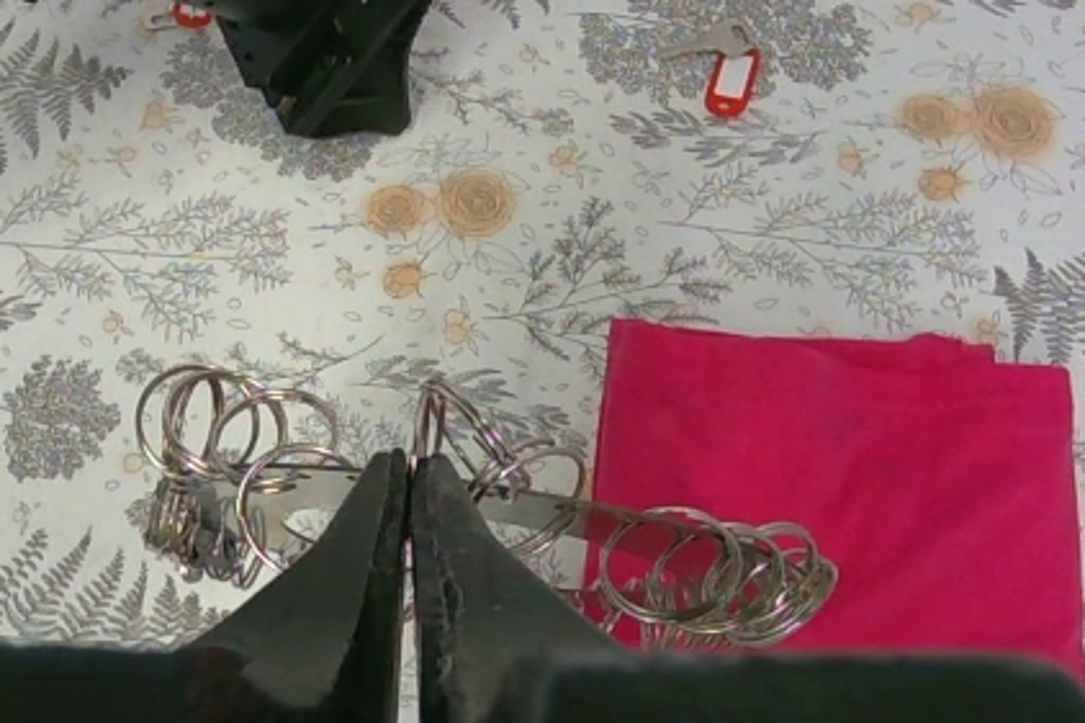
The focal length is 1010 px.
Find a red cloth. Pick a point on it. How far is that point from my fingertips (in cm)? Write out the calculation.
Where the fingertips would meet: at (413, 471), depth ≈ 14.9 cm
Red cloth: at (919, 451), depth ≈ 44.1 cm
Forward = object depth − fingertip depth = 44.1 − 14.9 = 29.2 cm
Right of the fingertips ≈ 22.2 cm
Down from the fingertips ≈ 2.8 cm
Total distance = √(forward² + right² + down²) = √(29.2² + 22.2² + 2.8²) = 36.8 cm
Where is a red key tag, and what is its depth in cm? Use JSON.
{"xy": [731, 88], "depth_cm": 52.9}
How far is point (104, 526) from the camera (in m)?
0.463
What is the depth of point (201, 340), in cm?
49.3
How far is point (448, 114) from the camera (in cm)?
53.2
